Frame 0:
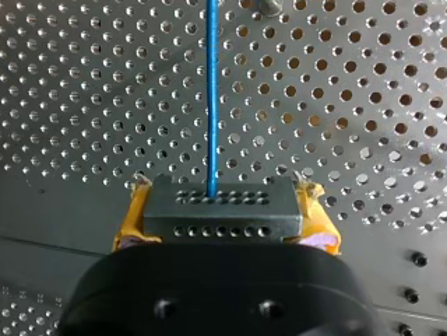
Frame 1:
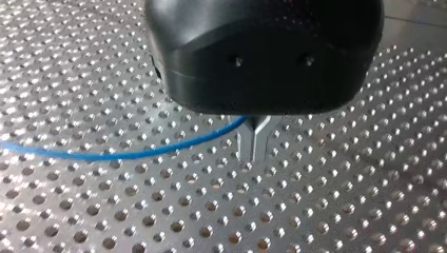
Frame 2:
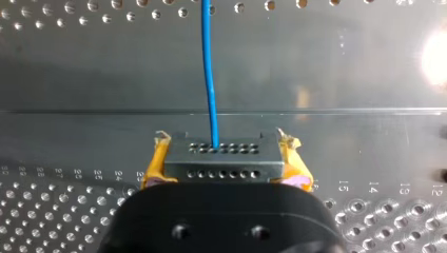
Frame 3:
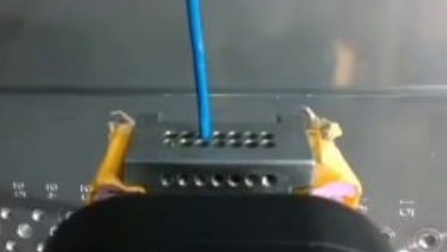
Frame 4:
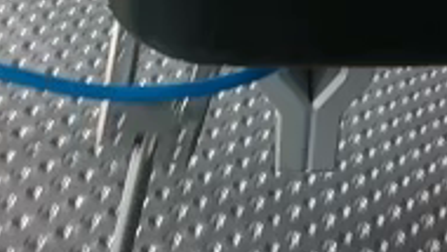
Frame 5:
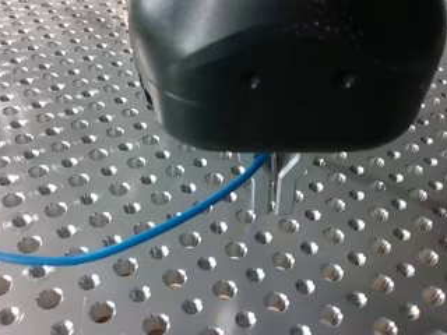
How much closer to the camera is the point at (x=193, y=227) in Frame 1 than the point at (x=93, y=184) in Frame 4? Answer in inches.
5.6

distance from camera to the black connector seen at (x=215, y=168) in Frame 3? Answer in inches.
4.5

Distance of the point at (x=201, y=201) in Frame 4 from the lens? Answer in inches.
14.7

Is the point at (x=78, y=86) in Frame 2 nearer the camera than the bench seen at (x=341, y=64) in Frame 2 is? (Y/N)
N

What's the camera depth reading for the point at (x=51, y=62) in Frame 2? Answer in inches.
11.0

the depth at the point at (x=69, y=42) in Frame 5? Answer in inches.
12.0

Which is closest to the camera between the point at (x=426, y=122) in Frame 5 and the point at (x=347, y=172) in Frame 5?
point at (x=347, y=172) in Frame 5

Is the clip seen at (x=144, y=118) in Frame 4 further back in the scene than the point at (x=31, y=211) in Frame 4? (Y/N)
N

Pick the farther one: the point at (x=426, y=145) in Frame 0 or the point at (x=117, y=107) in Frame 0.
point at (x=117, y=107) in Frame 0

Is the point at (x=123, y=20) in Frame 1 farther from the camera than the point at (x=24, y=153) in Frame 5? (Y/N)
Y

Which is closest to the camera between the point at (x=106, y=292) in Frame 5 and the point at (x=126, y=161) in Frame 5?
point at (x=106, y=292) in Frame 5

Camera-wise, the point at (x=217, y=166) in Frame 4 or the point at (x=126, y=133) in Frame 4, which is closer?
point at (x=126, y=133) in Frame 4

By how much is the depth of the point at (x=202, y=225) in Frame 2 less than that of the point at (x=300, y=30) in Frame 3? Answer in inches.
6.5

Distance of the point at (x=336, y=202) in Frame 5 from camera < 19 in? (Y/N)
Y

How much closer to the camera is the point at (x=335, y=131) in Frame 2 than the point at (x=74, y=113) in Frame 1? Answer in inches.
1.6

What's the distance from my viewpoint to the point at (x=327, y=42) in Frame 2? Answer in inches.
8.7

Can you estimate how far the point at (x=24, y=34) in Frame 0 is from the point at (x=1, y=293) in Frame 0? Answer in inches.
10.5

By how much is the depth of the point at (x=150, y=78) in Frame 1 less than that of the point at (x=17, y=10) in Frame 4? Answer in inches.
6.4

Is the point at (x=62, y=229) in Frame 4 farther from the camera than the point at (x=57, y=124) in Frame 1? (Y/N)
Y

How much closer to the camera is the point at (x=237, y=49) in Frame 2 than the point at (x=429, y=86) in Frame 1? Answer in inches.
3.9

